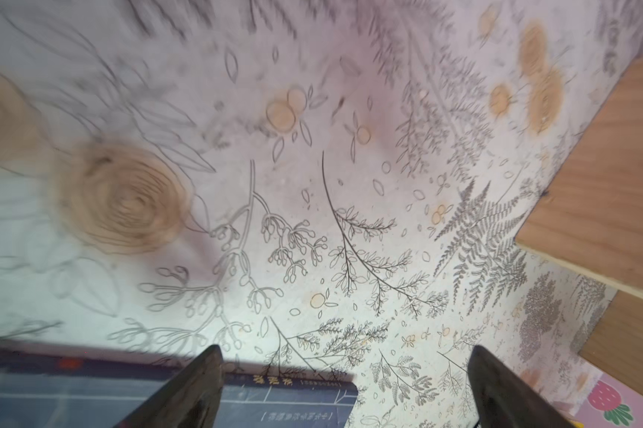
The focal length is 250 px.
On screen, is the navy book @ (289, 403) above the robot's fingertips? No.
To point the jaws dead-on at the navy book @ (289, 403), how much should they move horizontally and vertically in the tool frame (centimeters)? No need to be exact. Go 3 centimeters left and 7 centimeters down.
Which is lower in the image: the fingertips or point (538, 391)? In the image, point (538, 391) appears lower than the fingertips.
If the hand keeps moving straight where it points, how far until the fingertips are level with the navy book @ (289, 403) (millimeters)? Close to 20 millimeters.
